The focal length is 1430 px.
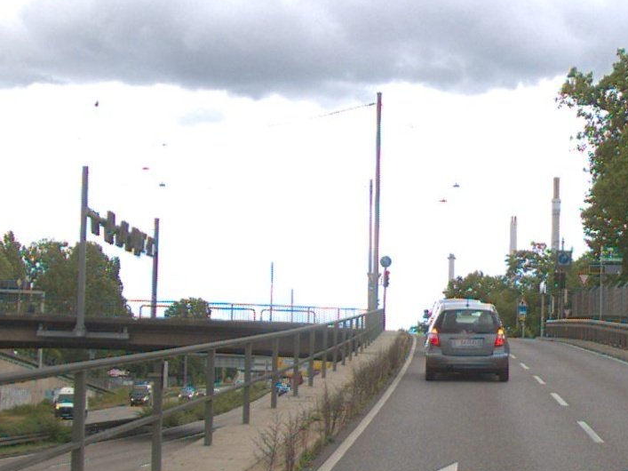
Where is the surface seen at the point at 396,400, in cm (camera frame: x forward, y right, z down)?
(2410, 137, 264)

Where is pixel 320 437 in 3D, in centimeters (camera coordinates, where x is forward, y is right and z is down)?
(1628, 7, 217)

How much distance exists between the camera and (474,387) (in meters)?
27.7

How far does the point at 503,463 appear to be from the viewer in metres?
14.8

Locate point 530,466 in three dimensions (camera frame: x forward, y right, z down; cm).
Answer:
(1449, 220, 225)

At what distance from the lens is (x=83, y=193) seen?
80.9 meters

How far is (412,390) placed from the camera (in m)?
26.6

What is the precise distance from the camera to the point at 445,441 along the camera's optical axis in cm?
1711

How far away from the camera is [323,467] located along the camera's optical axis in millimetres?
14402

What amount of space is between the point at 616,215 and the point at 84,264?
1273 inches

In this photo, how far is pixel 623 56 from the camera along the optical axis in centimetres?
6677

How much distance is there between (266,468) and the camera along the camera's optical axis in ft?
43.3

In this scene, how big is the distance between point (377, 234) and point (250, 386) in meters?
57.8

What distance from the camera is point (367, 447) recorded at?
16.6m
